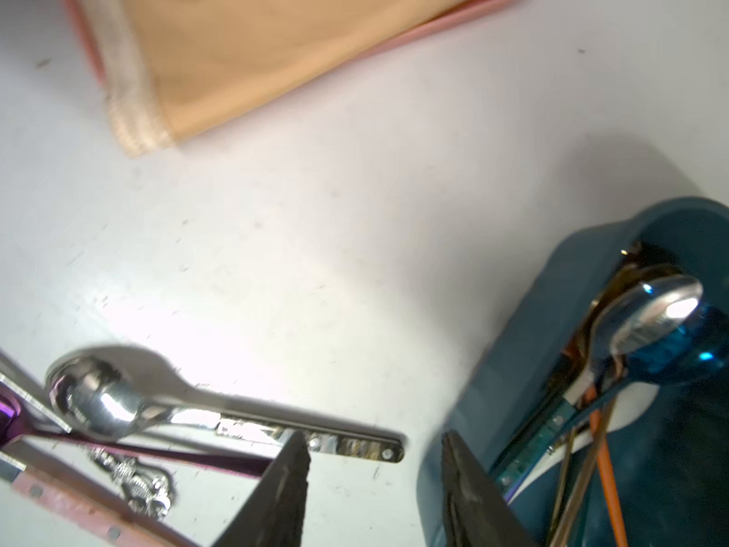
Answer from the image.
Looking at this photo, what's the depth of the dark teal plastic storage box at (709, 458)? (Unit: cm) Use a full sentence.
The dark teal plastic storage box has a depth from the camera of 19 cm.
Is the spoon at (93, 394) positioned less than 40 cm from the arm's fingertips?
yes
The dark teal plastic storage box is the target. How far do I shift sideways and vertically to align? (Unit: cm) Use a full sentence.
Along its own axes, the gripper should go toward the dark teal plastic storage box by 21 cm to the right and 10 cm down.
